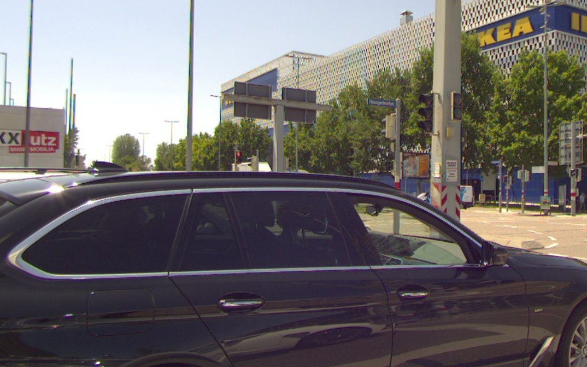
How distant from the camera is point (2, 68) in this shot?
56580 millimetres

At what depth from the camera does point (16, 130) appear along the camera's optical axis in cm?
3383

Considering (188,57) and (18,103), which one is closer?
(188,57)

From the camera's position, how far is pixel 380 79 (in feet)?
249

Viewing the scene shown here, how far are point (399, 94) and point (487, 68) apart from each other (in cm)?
1429

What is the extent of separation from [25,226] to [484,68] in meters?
62.1

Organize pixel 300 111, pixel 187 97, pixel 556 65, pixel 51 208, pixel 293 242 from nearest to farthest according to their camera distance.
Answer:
pixel 51 208 < pixel 293 242 < pixel 187 97 < pixel 300 111 < pixel 556 65

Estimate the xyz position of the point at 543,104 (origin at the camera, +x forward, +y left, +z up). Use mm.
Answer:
(50490, -23989, 7255)

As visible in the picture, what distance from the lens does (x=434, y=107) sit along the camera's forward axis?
11.3 m

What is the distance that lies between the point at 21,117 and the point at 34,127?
3.11 feet

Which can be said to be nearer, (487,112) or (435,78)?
(435,78)

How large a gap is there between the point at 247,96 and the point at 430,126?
57.3ft

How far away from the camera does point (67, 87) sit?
44.8 metres

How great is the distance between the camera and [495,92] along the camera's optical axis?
5361 centimetres

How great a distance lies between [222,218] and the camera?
262 centimetres

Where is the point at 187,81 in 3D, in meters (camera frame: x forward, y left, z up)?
(23.40, 4.55, 4.24)

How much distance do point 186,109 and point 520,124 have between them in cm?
3861

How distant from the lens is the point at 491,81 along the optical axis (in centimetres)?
5545

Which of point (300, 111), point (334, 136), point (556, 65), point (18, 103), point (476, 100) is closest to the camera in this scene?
point (300, 111)

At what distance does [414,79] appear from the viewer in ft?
211

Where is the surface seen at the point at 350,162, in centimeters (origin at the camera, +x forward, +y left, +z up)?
(7382, -793, 280)

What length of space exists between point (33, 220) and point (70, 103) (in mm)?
55196

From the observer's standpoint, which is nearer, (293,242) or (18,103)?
(293,242)
